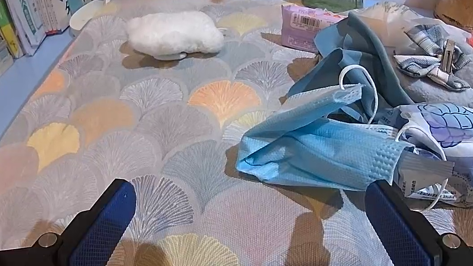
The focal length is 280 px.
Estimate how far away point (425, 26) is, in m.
0.213
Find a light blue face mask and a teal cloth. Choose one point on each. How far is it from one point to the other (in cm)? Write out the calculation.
Light blue face mask: at (299, 147), depth ≈ 14.4 cm
Teal cloth: at (349, 41), depth ≈ 19.8 cm
Gap in the image plane ≈ 8.6 cm
Depth gap = 19.8 - 14.4 = 5.4 cm
Straight-line distance = √(gap in the image plane² + depth gap²) = √(8.6² + 5.4²) = 10.2 cm
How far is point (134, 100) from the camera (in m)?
0.213
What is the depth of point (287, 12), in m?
0.254
